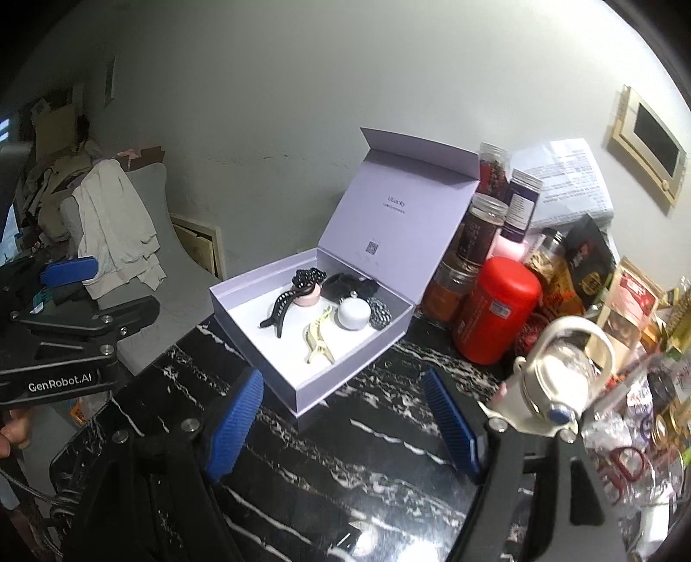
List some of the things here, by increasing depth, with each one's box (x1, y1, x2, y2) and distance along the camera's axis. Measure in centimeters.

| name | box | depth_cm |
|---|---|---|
| white kettle | [487, 316, 614, 437] | 17.5 |
| red canister | [453, 257, 542, 365] | 31.0 |
| glass spice jar | [524, 228, 565, 290] | 32.3 |
| glass spice jar | [455, 193, 508, 275] | 34.2 |
| pale yellow hair clip | [306, 306, 335, 364] | 37.0 |
| glass spice jar | [476, 143, 510, 201] | 37.4 |
| lavender gift box | [210, 129, 479, 416] | 41.4 |
| glass spice jar | [422, 253, 476, 323] | 41.6 |
| gray chair | [60, 163, 219, 375] | 82.8 |

